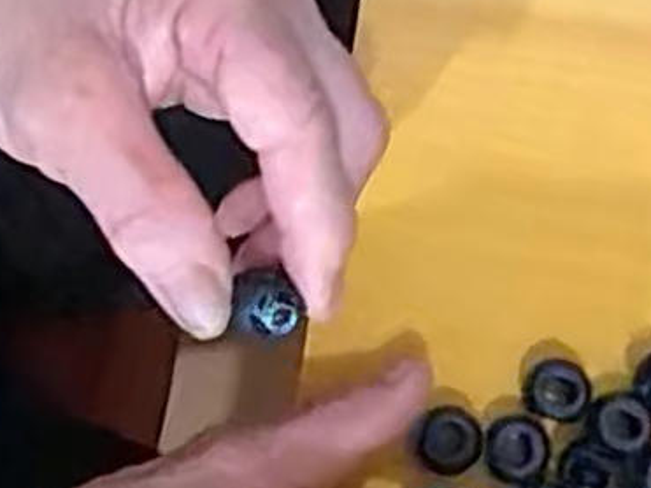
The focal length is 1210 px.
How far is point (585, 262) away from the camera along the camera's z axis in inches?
13.04

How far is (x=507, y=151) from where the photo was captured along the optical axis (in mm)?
339

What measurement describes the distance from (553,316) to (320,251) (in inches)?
3.75

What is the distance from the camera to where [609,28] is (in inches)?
13.59

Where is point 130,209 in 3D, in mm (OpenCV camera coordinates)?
(-41, -7, 257)

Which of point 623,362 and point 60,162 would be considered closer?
point 60,162

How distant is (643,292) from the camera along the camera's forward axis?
1.076ft

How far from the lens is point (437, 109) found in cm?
34.3

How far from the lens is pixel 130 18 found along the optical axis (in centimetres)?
25.2

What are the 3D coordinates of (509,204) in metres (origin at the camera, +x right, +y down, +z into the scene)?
(0.051, -0.011, 0.336)

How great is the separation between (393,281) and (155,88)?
0.104 metres

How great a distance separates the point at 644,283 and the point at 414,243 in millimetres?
64

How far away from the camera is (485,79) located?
0.344 m

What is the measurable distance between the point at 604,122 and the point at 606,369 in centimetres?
7.0

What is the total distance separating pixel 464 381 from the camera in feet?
1.081

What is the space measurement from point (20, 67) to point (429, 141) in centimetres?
13.0

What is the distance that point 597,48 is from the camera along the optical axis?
13.54 inches

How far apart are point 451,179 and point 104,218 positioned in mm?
116

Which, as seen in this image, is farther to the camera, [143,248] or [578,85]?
[578,85]

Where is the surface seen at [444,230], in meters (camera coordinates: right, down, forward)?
(0.033, -0.004, 0.337)

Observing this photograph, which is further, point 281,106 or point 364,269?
point 364,269
